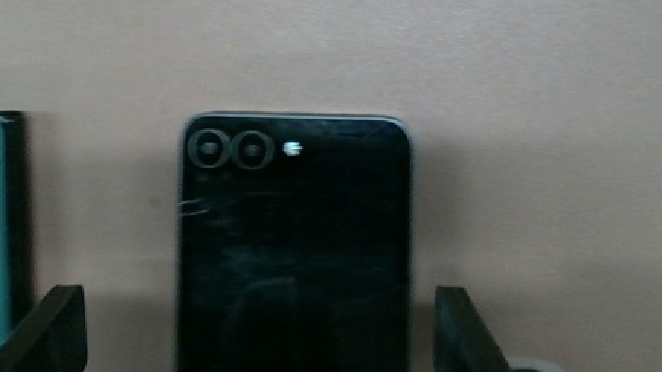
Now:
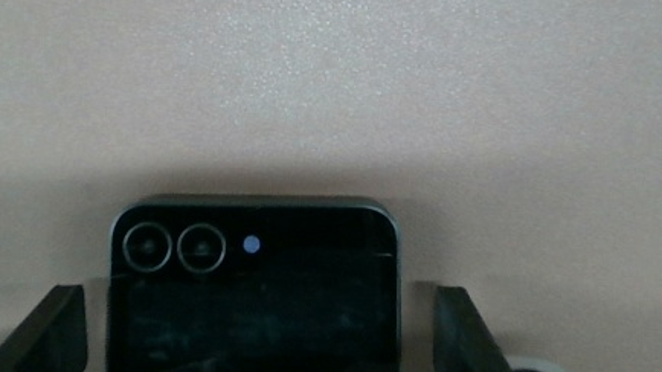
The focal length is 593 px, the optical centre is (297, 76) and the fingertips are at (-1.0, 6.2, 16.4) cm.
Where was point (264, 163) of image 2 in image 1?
[304, 87]
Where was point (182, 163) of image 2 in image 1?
[236, 87]
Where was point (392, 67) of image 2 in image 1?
[414, 7]
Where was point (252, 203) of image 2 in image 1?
[293, 117]
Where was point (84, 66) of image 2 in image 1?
[156, 5]
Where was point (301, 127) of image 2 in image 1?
[335, 57]
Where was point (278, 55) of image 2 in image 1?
out of view
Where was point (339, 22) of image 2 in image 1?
out of view
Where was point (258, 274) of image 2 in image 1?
[299, 173]
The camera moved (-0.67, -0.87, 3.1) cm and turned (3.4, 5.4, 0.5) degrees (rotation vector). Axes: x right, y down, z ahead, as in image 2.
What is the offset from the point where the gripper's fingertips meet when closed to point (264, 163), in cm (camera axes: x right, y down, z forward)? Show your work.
In image 1: (304, 87)
Lens distortion: small
Without the rotation = (304, 87) rotated by (-3.4, -5.4, -0.5) degrees = (248, 123)
Shift in y = 123 - 163 = -40 px
Pixels from centre = 123 - 76 = 47 px
Depth = (focal length × move down - pixels from centre × move ahead) / shift = (593 × (-0.87) - 47 × 3.1) / (-40) = (-515.91 - 145.7) / (-40) = -661.61 / (-40) = 16.5 cm
Right of the camera = (x - centre x) × depth / focal length = (264 - 297) × 16.5 / 593 = -0.9 cm
Down from the camera = (y - centre y) × depth / focal length = (163 - 76) × 16.5 / 593 = 2.4 cm
Offset = (right, down, depth) - fingertips = (-0.9, 2.4, 16.5) - (-1.0, 6.2, 16.4) = (0.1, -3.8, 0.1) cm
If I closed now, would that point be between the fingertips? no
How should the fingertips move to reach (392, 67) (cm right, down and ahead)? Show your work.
In image 1: (414, 7)
Lens distortion: small
Without the rotation = (414, 7) rotated by (-3.4, -5.4, -0.5) degrees = (356, 42)
Shift in x = 356 - 392 = -36 px
Pixels from centre = 356 - 297 = 59 px
Depth = (focal length × move right - pixels from centre × move ahead) / shift = (593 × (-0.67) - 59 × 3.1) / (-36) = (-397.31 - 182.9) / (-36) = -580.21 / (-36) = 16.1 cm
Right of the camera = (x - centre x) × depth / focal length = (392 - 297) × 16.1 / 593 = 2.6 cm
Down from the camera = (y - centre y) × depth / focal length = (67 - 76) × 16.1 / 593 = -0.2 cm
Offset = (right, down, depth) - fingertips = (2.6, -0.2, 16.1) - (-1.0, 6.2, 16.4) = (3.6, -6.4, -0.3) cm
If I closed now, would that point be between the fingertips? no
